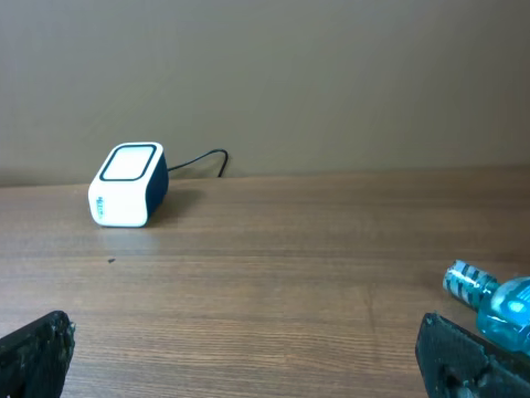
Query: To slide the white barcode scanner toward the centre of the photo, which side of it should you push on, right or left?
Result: Left
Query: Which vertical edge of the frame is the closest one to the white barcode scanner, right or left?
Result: Left
